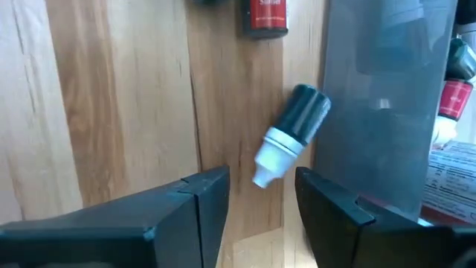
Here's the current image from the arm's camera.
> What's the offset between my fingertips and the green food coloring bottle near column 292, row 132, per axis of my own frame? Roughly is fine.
0.01 m to the right, 0.02 m up, 0.01 m back
